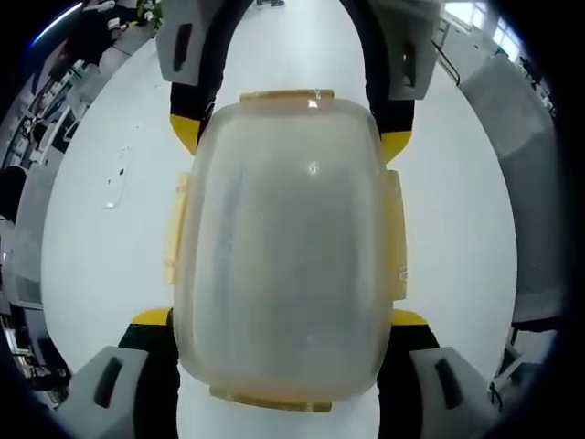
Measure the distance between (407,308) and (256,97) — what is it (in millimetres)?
204

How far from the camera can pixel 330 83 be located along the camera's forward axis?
196 mm

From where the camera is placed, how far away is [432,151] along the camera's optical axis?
16.2 centimetres

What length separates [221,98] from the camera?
20.7 centimetres

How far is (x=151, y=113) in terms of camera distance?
0.740ft

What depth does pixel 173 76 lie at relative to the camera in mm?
64

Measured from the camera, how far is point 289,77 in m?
0.206

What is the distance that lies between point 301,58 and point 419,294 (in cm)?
34.1

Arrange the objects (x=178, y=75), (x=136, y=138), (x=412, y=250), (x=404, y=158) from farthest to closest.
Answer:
(x=136, y=138)
(x=404, y=158)
(x=412, y=250)
(x=178, y=75)

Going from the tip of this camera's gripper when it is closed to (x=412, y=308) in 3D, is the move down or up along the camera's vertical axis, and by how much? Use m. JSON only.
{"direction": "down", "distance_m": 0.025}

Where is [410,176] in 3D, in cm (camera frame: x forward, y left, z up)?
(15.7, -11.9, 4.4)

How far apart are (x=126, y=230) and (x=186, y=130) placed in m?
0.166

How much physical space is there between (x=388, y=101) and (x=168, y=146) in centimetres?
23.7

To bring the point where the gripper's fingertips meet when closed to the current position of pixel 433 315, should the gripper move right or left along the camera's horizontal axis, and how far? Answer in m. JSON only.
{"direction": "right", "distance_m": 0.135}

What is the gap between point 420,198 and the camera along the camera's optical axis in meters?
0.151

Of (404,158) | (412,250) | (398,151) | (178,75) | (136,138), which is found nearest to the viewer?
(178,75)

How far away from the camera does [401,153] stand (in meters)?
0.164

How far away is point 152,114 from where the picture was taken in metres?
0.224

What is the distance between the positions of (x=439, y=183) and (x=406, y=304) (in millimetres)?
125

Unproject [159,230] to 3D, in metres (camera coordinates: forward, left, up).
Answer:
(0.169, 0.134, -0.009)

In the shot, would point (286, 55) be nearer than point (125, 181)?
No

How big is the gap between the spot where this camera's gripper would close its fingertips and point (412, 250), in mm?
114

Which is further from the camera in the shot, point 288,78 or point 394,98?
point 288,78

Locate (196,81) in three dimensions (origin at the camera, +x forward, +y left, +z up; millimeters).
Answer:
(73, 48, 73)

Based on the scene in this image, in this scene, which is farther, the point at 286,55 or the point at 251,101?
the point at 286,55

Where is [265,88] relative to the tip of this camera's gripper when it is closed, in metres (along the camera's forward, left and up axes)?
(0.079, 0.026, 0.220)

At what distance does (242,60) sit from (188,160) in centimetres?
20.7
